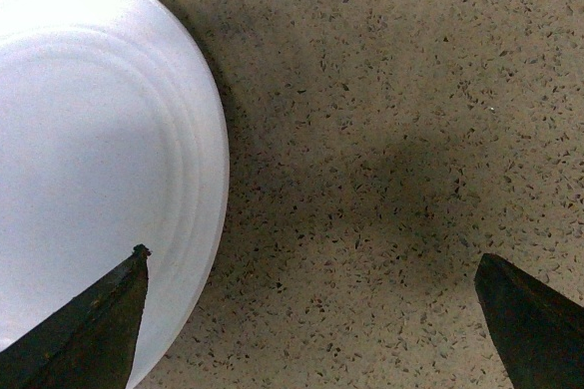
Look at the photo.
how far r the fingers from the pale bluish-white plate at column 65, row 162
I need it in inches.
5.7in

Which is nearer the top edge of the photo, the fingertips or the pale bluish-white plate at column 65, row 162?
the pale bluish-white plate at column 65, row 162

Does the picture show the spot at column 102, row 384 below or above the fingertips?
below

